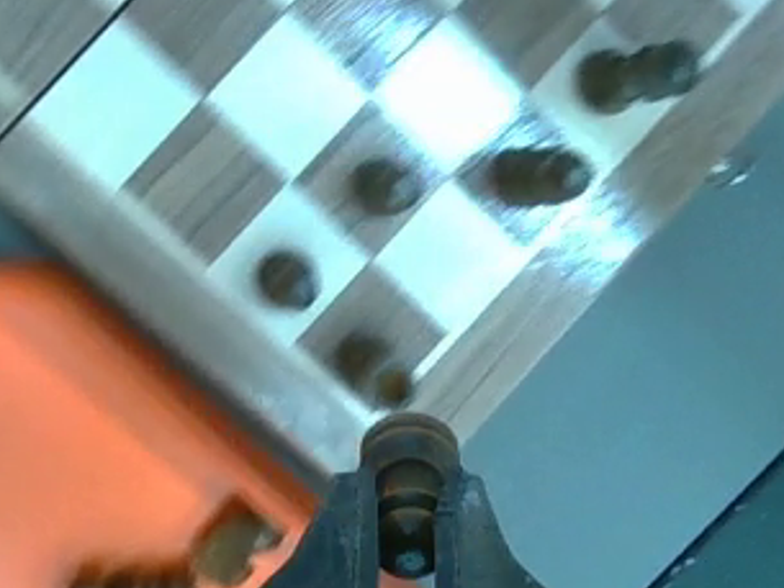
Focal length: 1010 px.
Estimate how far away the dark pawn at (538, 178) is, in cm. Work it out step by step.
Actual size ≈ 2.7 cm
Edges: (492, 178), (592, 178)
Apparent size = 592 - 492 = 100 px
Depth = focal length · actual size / apparent size = 1010 · 2.7 / 100 = 27.3 cm
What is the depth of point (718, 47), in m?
0.282
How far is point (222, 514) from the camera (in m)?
0.296
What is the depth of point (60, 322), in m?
0.227
